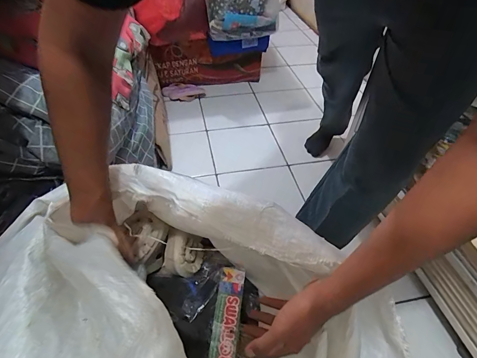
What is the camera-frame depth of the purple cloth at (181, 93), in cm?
164.8
